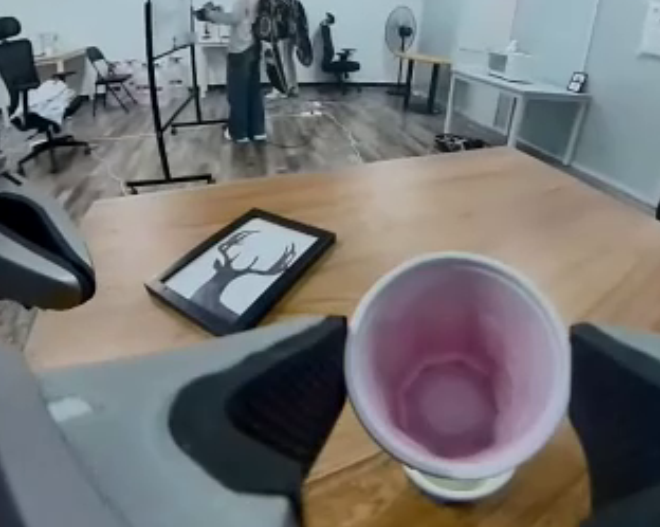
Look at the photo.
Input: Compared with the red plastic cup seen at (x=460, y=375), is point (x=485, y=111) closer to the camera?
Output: No.
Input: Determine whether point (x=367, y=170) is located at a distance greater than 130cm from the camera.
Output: No.
